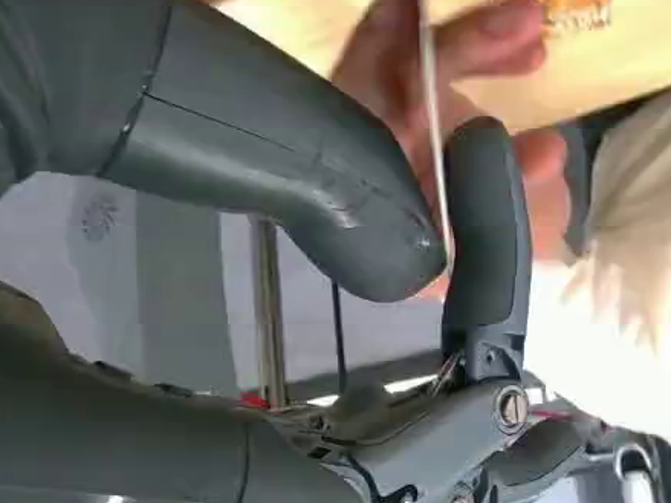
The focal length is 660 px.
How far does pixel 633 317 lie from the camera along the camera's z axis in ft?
1.956

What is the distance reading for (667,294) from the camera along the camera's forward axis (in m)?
0.587

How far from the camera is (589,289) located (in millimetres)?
615

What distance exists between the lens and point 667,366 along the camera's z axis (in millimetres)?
580

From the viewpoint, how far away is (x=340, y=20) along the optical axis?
0.417 m

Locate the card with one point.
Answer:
[430,78]

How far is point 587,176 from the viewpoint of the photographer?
0.710 m
